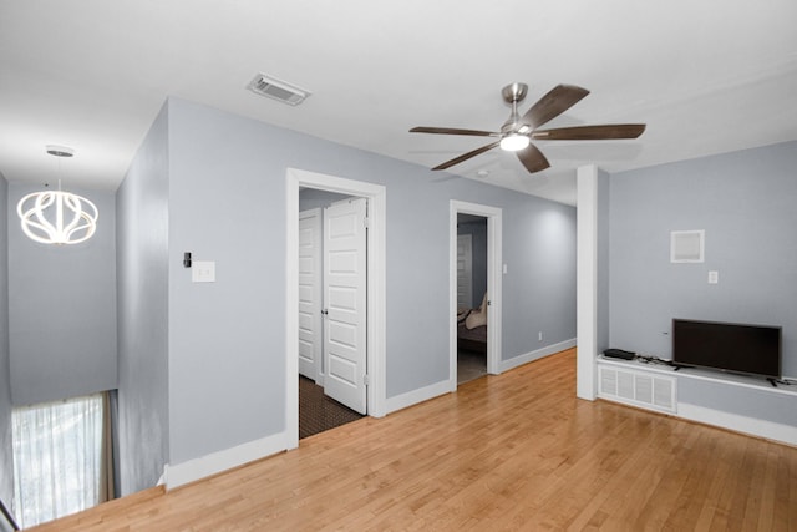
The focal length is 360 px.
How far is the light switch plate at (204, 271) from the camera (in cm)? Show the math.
Edges: (191, 271), (215, 271)
Real span ~ 17.2 cm
Span in pixels = 215 - 191 = 24 px
Depth = focal length * real span / span in pixels = 360 * 17.2 / 24 = 258.0 cm
